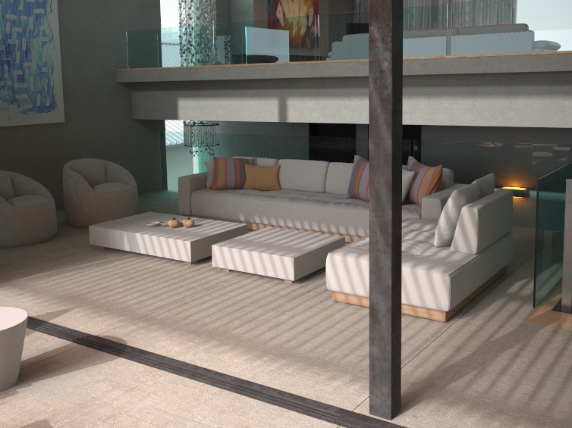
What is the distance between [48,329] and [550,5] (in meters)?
5.55

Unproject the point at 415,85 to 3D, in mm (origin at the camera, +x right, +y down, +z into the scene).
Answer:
(1492, -1480, 7687)

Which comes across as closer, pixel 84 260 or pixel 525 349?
pixel 525 349

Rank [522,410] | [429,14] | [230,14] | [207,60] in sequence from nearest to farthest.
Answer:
[522,410]
[429,14]
[207,60]
[230,14]

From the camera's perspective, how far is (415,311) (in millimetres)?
4936

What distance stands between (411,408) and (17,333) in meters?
2.25

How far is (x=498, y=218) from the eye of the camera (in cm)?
555

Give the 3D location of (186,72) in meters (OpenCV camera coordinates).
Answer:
(-1.39, -1.97, 9.18)

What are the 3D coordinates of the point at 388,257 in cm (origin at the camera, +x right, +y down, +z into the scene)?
(51, 21, 334)

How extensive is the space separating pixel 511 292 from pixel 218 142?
18.7ft

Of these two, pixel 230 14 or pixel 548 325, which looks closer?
pixel 548 325

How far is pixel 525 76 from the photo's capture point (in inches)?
276

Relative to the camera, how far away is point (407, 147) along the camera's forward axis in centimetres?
842

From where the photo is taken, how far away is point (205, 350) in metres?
4.41

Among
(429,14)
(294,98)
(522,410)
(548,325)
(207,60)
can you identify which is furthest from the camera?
(207,60)

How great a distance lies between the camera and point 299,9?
12936 mm

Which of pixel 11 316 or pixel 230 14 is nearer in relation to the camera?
pixel 11 316

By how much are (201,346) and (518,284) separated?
280 centimetres

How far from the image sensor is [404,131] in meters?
9.79

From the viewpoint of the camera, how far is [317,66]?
802cm

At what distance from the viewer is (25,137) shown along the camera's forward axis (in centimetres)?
878

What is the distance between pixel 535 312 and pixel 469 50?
3.30 m

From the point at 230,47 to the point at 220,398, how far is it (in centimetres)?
612
